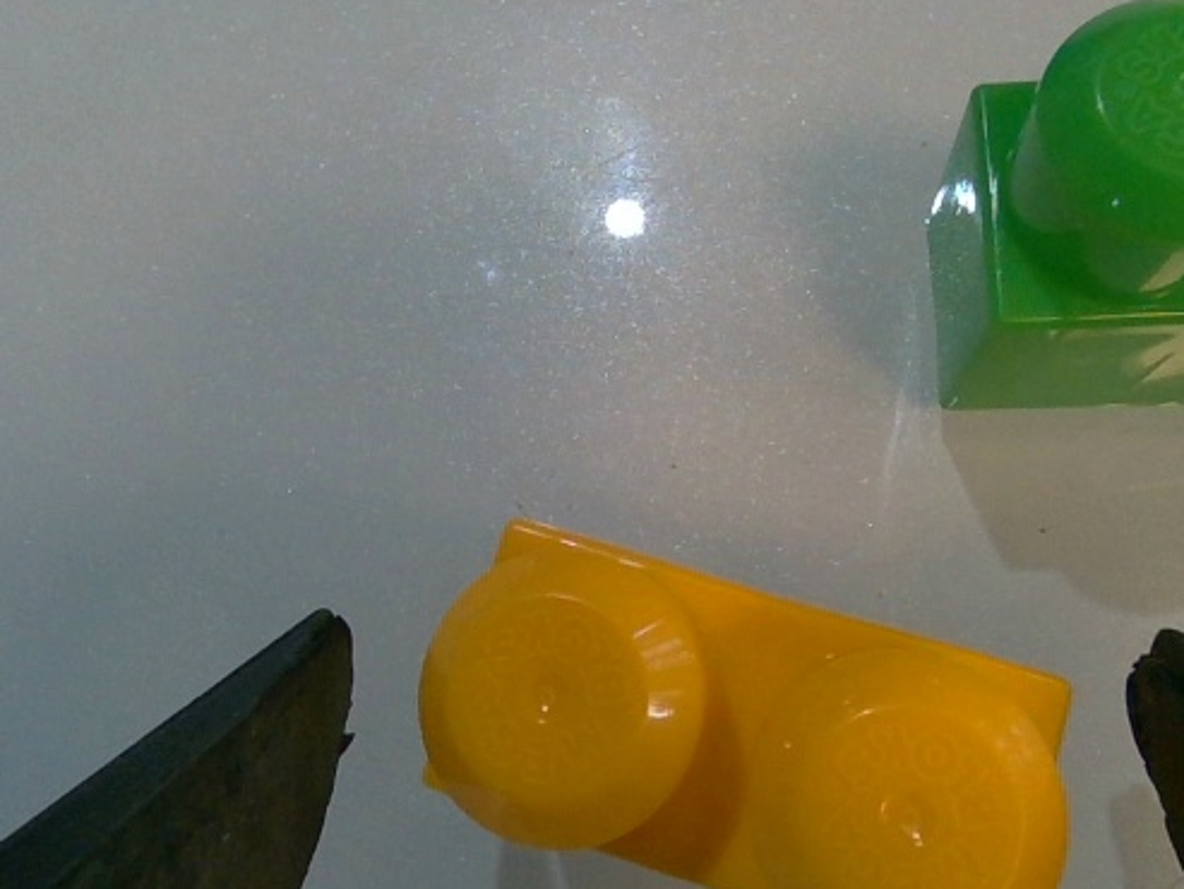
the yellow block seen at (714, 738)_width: 0.029 m.
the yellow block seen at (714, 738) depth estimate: 0.094 m.
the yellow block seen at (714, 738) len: 0.059 m.
